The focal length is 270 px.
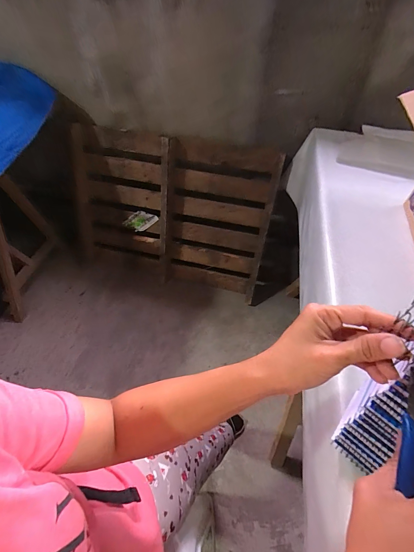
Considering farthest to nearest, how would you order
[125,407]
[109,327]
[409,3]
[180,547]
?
[109,327] → [409,3] → [180,547] → [125,407]

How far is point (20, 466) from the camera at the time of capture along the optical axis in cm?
21.7

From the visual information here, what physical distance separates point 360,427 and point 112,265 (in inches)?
54.23

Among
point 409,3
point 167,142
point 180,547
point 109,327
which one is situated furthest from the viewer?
point 109,327

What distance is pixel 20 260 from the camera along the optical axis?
1321mm

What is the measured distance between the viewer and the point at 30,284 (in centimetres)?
134.8

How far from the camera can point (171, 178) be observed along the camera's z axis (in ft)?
4.116

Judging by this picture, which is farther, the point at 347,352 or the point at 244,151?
the point at 244,151

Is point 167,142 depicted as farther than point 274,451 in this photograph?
Yes

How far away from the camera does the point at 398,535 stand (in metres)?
0.149

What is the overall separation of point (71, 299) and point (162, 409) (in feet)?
4.181

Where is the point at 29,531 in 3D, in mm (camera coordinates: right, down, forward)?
(-126, 181, 194)

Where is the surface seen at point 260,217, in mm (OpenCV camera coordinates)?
(242, -264, 1241)

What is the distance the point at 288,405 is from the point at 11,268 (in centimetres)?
129.0

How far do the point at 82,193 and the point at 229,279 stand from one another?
0.875m

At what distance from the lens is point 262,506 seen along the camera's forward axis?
0.916m

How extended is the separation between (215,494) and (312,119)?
1373 mm

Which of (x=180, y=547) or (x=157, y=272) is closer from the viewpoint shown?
(x=180, y=547)

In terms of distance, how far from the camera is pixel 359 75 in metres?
0.890

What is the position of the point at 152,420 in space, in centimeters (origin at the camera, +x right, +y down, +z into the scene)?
(-5.7, 15.1, 28.6)

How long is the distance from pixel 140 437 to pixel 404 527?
227 millimetres

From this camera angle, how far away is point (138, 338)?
134.5 centimetres

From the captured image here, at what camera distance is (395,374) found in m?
0.216
